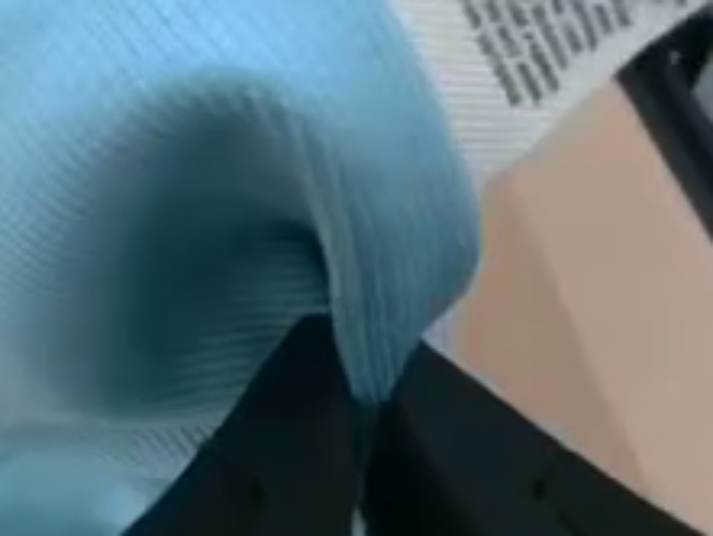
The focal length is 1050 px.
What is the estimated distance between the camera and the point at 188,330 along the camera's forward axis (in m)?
0.11

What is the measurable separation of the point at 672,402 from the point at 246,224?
0.18m

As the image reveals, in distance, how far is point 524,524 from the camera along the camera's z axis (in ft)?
0.22

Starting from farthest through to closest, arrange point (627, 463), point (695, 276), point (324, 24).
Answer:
point (695, 276)
point (627, 463)
point (324, 24)

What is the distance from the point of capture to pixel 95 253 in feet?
0.34

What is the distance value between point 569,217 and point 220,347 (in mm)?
183

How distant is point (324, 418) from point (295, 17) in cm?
3.6

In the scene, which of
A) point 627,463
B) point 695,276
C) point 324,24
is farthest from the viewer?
point 695,276

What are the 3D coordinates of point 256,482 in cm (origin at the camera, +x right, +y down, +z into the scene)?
(-0.7, 1.4, 7.0)

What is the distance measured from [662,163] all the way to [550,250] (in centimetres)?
4.5

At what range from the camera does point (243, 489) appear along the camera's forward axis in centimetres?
6.9

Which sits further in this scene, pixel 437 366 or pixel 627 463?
pixel 627 463

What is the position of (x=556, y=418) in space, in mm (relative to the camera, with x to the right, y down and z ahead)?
(45, 34, 250)

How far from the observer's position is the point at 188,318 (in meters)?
0.11

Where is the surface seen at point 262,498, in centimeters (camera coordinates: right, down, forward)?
(-0.6, 1.5, 6.8)

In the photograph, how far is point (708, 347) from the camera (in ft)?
0.86

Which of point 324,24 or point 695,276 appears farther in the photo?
point 695,276

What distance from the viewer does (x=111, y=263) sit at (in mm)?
104

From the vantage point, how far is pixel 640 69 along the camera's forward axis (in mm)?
312

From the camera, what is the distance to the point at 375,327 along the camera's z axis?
0.10 m

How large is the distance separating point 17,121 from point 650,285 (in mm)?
204
